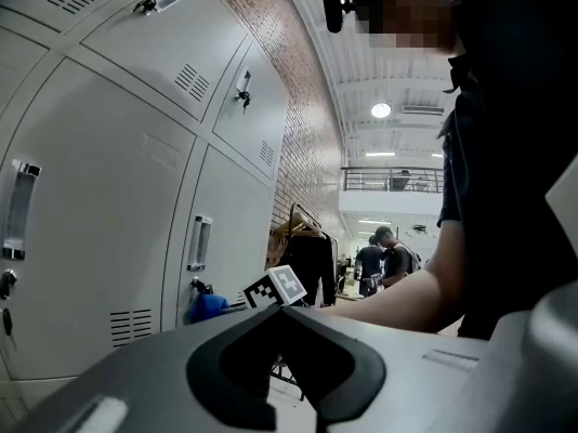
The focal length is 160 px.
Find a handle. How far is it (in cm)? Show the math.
Position in the image: (204, 223)
Edges: (195, 270), (204, 216)
Size in pixels = √((204 − 195)² + (270 − 216)²) = 55 px
True size ≈ 10.5 cm
Distance from the camera = focal length × true size ÷ size in pixels = 160 × 10.5 ÷ 55 = 30.5 cm
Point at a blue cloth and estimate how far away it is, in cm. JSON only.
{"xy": [208, 306], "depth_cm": 27.7}
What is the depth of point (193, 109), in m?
0.248
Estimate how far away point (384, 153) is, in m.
4.316
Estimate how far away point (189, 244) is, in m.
0.276
